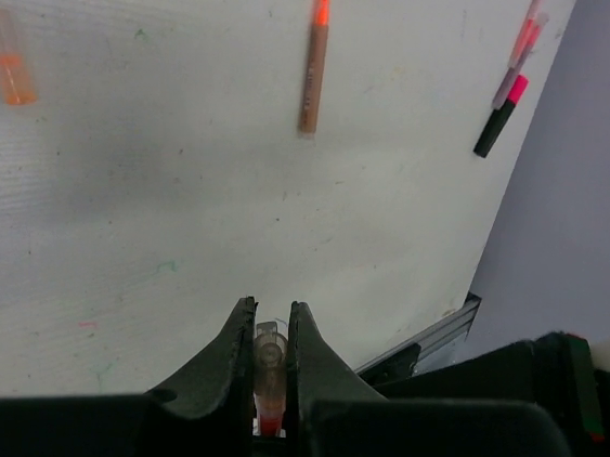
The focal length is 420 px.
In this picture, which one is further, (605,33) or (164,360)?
(605,33)

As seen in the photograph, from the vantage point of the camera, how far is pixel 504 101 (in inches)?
20.18

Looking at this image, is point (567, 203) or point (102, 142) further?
point (567, 203)

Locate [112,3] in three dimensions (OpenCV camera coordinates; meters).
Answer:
(-0.096, -0.111, 0.208)

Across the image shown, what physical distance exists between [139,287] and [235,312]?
184 millimetres

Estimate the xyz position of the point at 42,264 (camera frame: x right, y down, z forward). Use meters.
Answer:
(-0.149, 0.021, 0.237)

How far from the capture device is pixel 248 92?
28.1cm

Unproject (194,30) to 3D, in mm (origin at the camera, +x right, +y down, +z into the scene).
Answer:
(-63, -113, 241)

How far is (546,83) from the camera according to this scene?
63.5 centimetres

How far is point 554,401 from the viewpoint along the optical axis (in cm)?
11.3

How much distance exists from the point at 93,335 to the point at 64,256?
0.064 meters

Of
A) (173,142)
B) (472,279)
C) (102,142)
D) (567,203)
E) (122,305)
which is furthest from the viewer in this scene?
(472,279)

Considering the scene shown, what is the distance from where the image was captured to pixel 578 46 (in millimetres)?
598

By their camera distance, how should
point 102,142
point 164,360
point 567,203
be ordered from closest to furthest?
point 102,142 < point 164,360 < point 567,203

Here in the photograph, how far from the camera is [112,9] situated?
0.209 meters

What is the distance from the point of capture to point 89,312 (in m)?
0.268

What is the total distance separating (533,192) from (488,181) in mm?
133

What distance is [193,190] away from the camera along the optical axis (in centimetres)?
28.3

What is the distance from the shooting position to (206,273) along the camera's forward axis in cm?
32.1

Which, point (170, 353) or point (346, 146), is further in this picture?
point (346, 146)

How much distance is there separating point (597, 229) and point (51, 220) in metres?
0.697

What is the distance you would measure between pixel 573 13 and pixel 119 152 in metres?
0.657

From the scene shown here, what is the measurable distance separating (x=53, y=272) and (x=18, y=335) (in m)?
0.043
